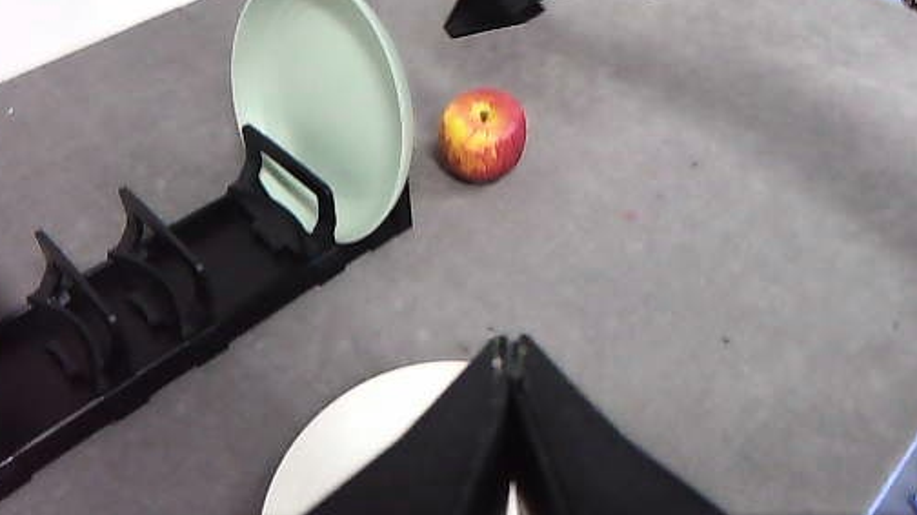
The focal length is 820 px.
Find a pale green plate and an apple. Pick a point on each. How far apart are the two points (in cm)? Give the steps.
Pale green plate: at (317, 71), depth ≈ 62.0 cm
Apple: at (483, 121), depth ≈ 65.9 cm
Difference across the image ≈ 12.7 cm
Depth difference = 65.9 - 62.0 = 3.9 cm
Total distance = sqrt(difference across the image^2 + depth difference^2) = sqrt(12.7^2 + 3.9^2) = 13.3 cm
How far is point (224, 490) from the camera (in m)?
0.499
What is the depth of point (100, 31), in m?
0.831
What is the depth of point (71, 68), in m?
0.798
